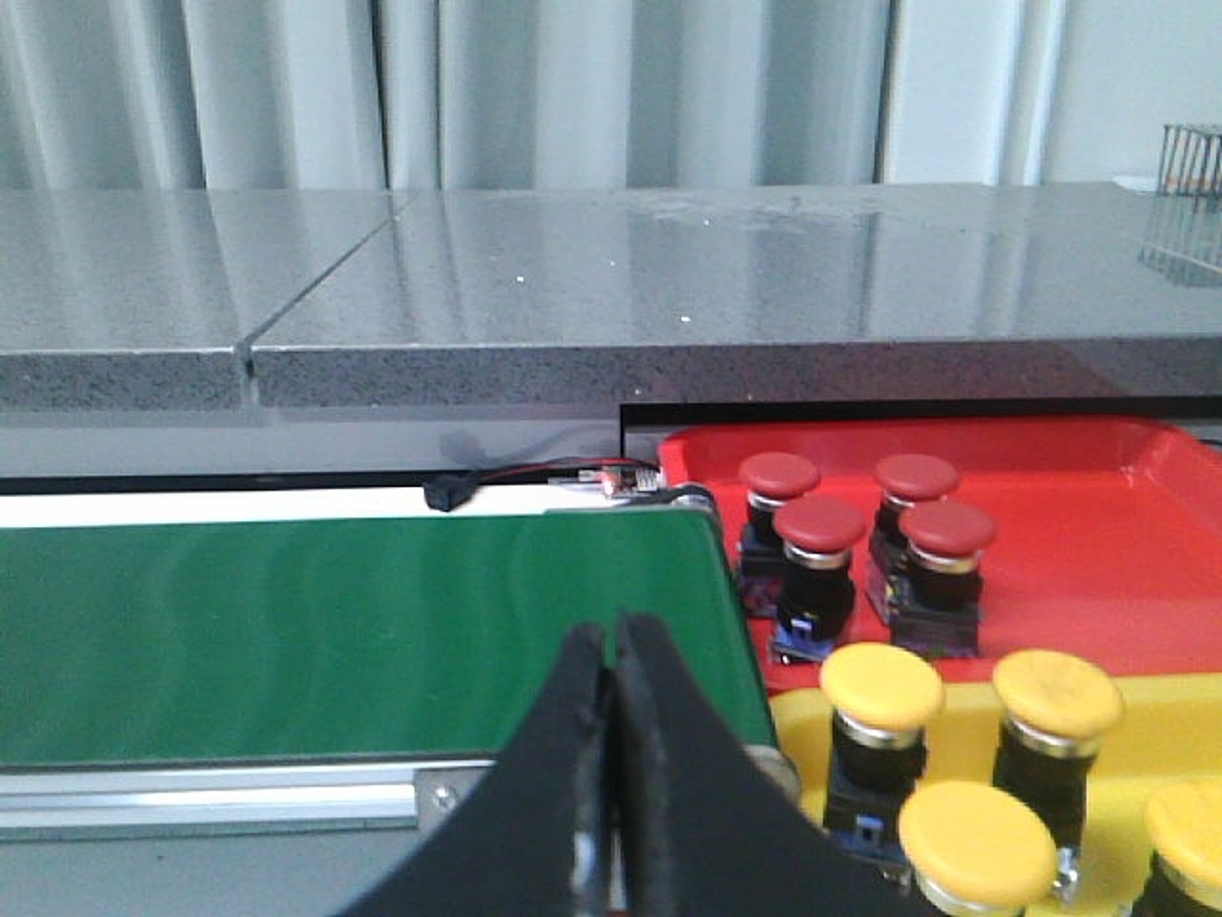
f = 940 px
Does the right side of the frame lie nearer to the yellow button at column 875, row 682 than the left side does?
Yes.
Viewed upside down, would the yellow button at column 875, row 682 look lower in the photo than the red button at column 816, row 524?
No.
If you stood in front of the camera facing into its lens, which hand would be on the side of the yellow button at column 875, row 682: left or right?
Left.
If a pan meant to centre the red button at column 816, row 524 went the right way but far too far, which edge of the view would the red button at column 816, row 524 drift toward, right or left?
Left.
